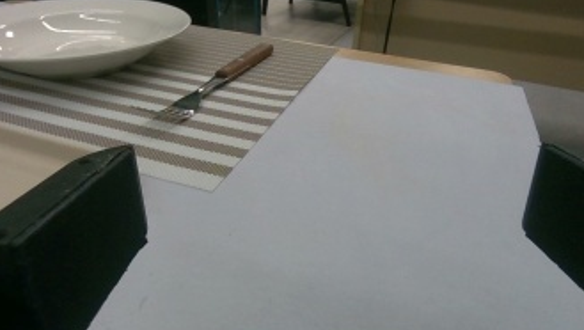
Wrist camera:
The range from the camera to the spot at (x=338, y=139) is 27.4 cm.
The range offset of the spot at (x=377, y=68) beyond the spot at (x=524, y=298) is 23.7 cm.
The depth of the spot at (x=544, y=116) exceeds that of the spot at (x=506, y=64) by 59.4 cm.
